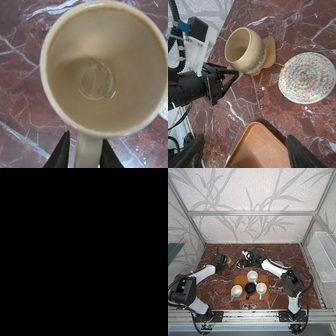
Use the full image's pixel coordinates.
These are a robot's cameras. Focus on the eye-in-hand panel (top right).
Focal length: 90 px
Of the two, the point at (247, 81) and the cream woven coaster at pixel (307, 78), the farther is the point at (247, 81).
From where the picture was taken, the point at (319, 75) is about 0.201 meters away.
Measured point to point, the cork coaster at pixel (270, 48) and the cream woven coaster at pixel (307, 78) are 0.124 meters apart.
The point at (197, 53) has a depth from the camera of 0.174 meters.
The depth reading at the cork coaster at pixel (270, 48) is 0.277 meters.
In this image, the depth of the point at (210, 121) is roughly 0.367 meters.
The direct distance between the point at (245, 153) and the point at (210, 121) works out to 0.191 meters.
